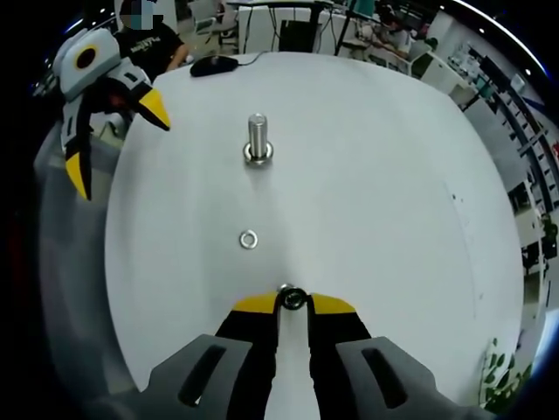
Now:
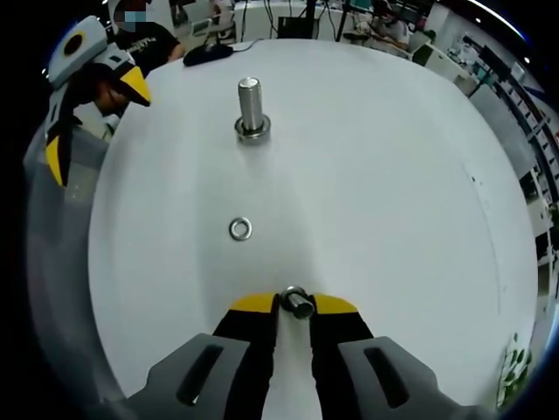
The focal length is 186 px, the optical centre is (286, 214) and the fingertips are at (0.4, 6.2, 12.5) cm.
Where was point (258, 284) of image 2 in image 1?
[262, 284]
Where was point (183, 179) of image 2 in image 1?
[196, 195]
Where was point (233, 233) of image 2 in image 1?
[243, 243]
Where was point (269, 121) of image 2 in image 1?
[272, 147]
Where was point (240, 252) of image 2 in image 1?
[247, 259]
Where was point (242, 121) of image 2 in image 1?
[249, 146]
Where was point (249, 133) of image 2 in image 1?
[255, 159]
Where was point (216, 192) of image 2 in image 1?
[226, 208]
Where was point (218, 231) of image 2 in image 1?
[227, 241]
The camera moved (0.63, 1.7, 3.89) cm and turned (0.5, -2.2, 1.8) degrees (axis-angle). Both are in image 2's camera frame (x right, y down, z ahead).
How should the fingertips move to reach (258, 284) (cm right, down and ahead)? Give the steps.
Match in image 1: (262, 284)
Lens distortion: small
Corrected for the turn = (262, 284) rotated by (-0.5, 2.2, -1.8) degrees = (271, 286)
Disparity in x = 271 - 258 = 13 px
Pixels from centre = 271 - 286 = -15 px
Depth = (focal length × move right - pixels from centre × move ahead) / disparity = (186 × 0.63 - (-15) × 3.89) / 13 = (117.18 - (-58.35)) / 13 = 175.53 / 13 = 13.5 cm
Right of the camera ≈ -2.1 cm
Down from the camera ≈ 5.4 cm
Offset = (right, down, depth) - fingertips = (-2.1, 5.4, 13.5) - (0.4, 6.2, 12.5) = (-2.5, -0.8, 1.0) cm
Is that point where the fingertips would close? maybe
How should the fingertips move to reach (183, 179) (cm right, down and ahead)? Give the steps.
Match in image 1: (196, 195)
Lens distortion: too large to triangulate
Estimated depth ≈ 16.1 cm
Right of the camera ≈ -10.1 cm
Down from the camera ≈ -3.4 cm
Offset = (right, down, depth) - fingertips = (-10.1, -3.4, 16.1) - (0.4, 6.2, 12.5) = (-10.5, -9.6, 3.6) cm
Is that point where the fingertips would close? no
